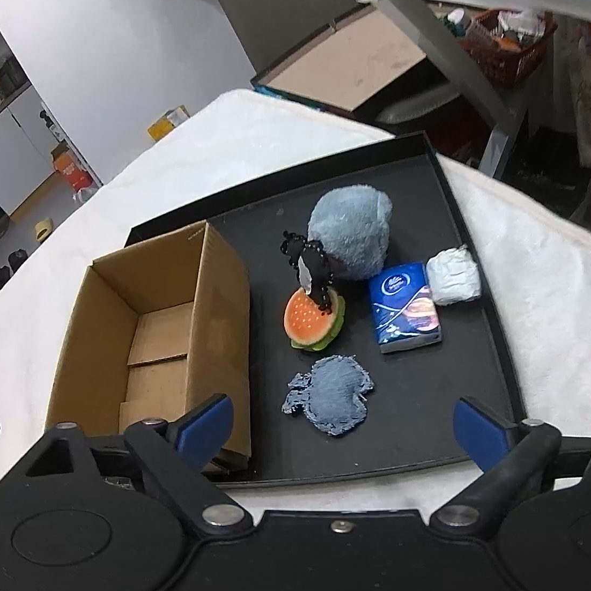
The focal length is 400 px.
Q: Distance between the blue packet at (404, 309) and the shallow black tray at (407, 433) please
Give it in cm. Answer in JSON.
A: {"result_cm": 10.0}
Q: How broad is the blue packet? Give it in cm. Answer in JSON.
A: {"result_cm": 5.0}
Q: Tell which is farther away: the brown cardboard box at (157, 333) or the blue packet. Answer in JSON.
A: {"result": "brown cardboard box"}
